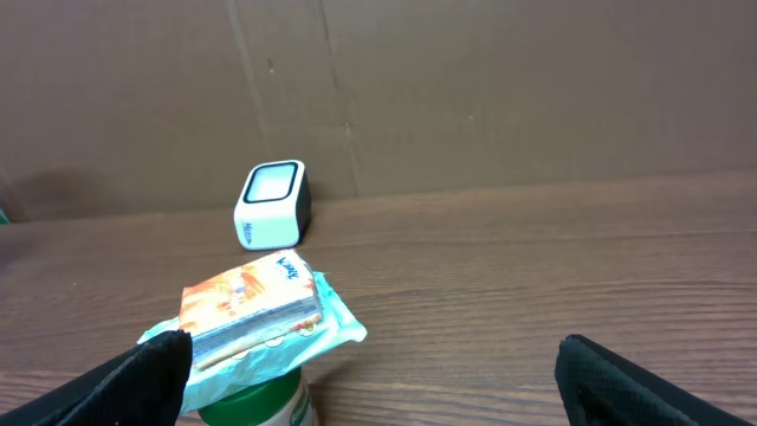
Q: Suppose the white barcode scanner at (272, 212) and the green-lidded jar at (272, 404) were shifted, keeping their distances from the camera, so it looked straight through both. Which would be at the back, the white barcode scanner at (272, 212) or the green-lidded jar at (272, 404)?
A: the white barcode scanner
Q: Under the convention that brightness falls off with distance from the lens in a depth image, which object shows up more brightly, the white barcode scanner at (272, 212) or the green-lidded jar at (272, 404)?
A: the green-lidded jar
